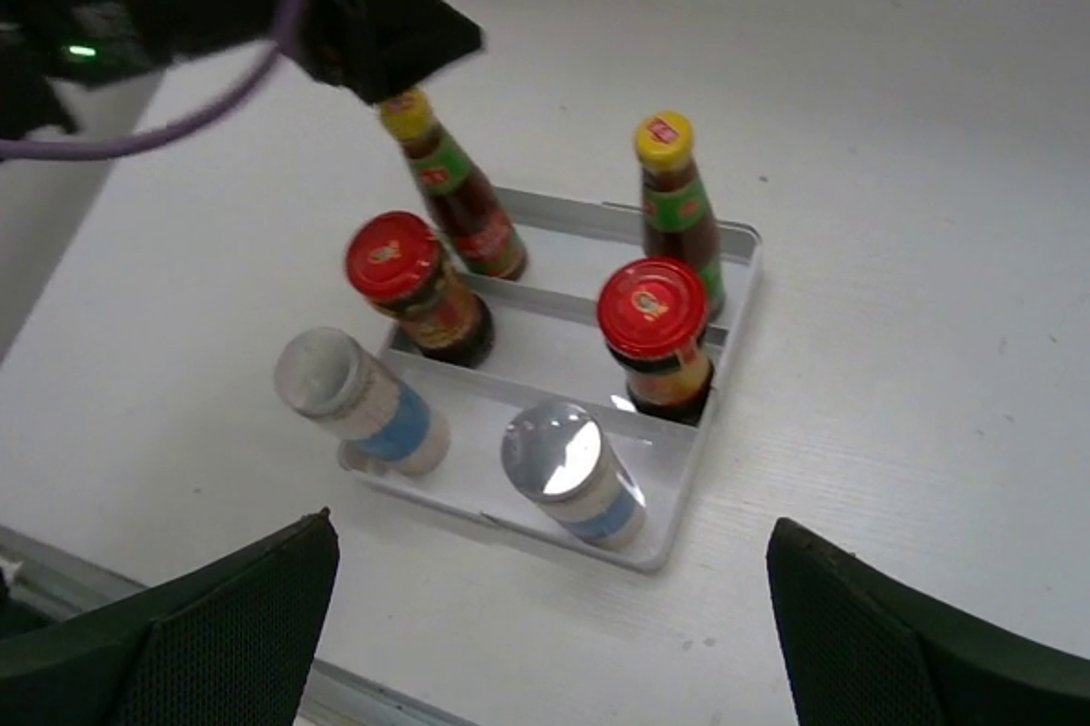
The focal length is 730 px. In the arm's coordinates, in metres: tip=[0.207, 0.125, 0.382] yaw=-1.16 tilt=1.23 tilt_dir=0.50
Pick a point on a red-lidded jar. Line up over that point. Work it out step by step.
Red-lidded jar: pixel (398, 263)
Going straight down, the gripper lands at: (705, 650)
Gap right in the picture ≈ -0.177 m
Gap up in the picture ≈ 0.241 m
Picture right, in the arm's axes = (cos(yaw), sin(yaw)) = (cos(-1.16), sin(-1.16)) = (0.399, -0.917)
Picture up, in the arm's axes = (-sin(yaw), cos(yaw)) = (0.917, 0.399)
Move = gap right × picture right + gap up × picture up = -0.177 × (0.399, -0.917) + 0.241 × (0.917, 0.399) = (0.150, 0.258) m
Goal = tip + move = (0.207, 0.125) + (0.150, 0.258) = (0.357, 0.383) m
Length of the move = √(0.150² + 0.258²) = 0.298 m
Lined up already (within 0.02 m)? 0.298 ≥ 0.02, so no
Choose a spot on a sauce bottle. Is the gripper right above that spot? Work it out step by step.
Sauce bottle: pixel (462, 204)
Going straight down, the gripper lands at: (705, 650)
Gap right in the picture ≈ -0.148 m
Gap up in the picture ≈ 0.304 m
Picture right, in the arm's axes = (cos(yaw), sin(yaw)) = (cos(-1.16), sin(-1.16)) = (0.399, -0.917)
Picture up, in the arm's axes = (-sin(yaw), cos(yaw)) = (0.917, 0.399)
Move = gap right × picture right + gap up × picture up = -0.148 × (0.399, -0.917) + 0.304 × (0.917, 0.399) = (0.220, 0.257) m
Goal = tip + move = (0.207, 0.125) + (0.220, 0.257) = (0.427, 0.382) m
Length of the move = √(0.220² + 0.257²) = 0.338 m
Lined up (within 0.02 m)? 0.338 ≥ 0.02, so no
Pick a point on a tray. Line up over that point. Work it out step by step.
Tray: pixel (549, 355)
Going straight down, the gripper lands at: (705, 650)
Gap right in the picture ≈ -0.112 m
Gap up in the picture ≈ 0.230 m
Picture right, in the arm's axes = (cos(yaw), sin(yaw)) = (cos(-1.16), sin(-1.16)) = (0.399, -0.917)
Picture up, in the arm's axes = (-sin(yaw), cos(yaw)) = (0.917, 0.399)
Move = gap right × picture right + gap up × picture up = -0.112 × (0.399, -0.917) + 0.230 × (0.917, 0.399) = (0.166, 0.194) m
Goal = tip + move = (0.207, 0.125) + (0.166, 0.194) = (0.373, 0.319) m
Length of the move = √(0.166² + 0.194²) = 0.255 m
Lined up already (within 0.02 m)? 0.255 ≥ 0.02, so no
